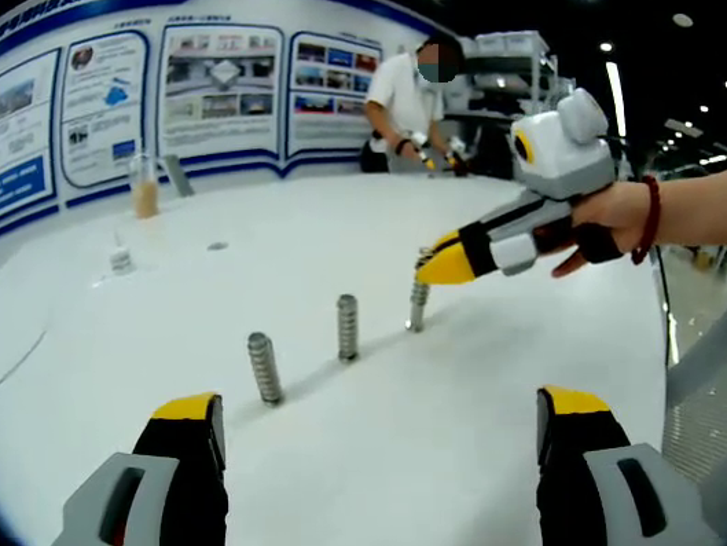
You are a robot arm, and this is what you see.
Tell me the distance from the camera to the surface at (528, 224). (in m)
=> 0.18 meters
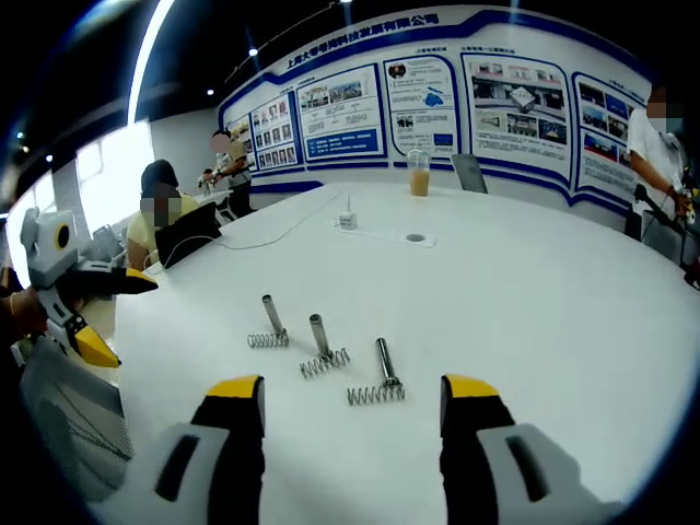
Tell me the distance from the camera to the surface at (403, 224). (in m)
=> 0.55 meters
